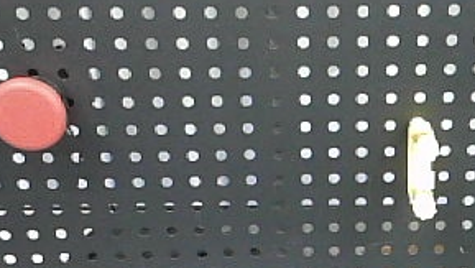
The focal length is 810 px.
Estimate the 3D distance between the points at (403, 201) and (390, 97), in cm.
6.3
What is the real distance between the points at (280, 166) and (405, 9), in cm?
11.1
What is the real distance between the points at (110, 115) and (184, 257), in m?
0.09
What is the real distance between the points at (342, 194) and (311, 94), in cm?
6.3
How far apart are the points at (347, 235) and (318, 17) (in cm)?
12.9
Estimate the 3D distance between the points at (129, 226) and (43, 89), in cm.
9.3
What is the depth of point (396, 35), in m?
0.43
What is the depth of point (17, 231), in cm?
47.0
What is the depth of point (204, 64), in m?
0.43
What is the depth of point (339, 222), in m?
0.48
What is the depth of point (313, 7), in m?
0.42
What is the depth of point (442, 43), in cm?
43.0
